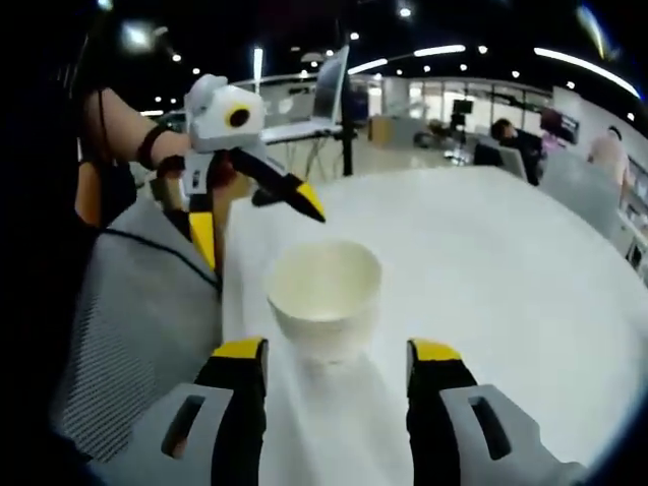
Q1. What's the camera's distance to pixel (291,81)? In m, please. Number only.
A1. 4.488

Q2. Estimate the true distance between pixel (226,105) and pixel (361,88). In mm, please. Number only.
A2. 5833

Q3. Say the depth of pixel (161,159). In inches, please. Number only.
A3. 7.6

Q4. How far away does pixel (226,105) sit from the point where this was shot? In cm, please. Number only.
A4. 16.1

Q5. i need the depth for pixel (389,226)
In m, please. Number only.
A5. 0.376

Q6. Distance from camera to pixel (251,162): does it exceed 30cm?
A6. no

